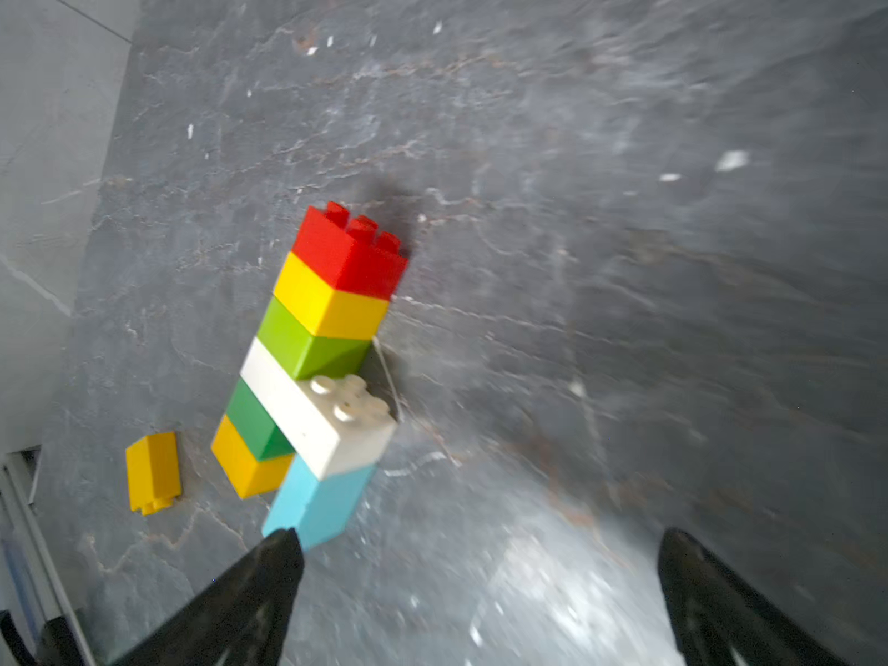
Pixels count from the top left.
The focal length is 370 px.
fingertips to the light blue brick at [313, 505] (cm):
7.9
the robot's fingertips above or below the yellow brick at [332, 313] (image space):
below
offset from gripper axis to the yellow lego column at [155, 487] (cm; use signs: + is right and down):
-20.2, 9.2
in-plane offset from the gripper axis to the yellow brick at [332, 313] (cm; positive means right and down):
-5.9, -3.1
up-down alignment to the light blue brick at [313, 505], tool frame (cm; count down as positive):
2.9
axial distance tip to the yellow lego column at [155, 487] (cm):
10.0
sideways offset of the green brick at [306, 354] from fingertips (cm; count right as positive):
-6.9
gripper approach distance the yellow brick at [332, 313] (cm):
6.7
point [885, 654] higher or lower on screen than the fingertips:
lower
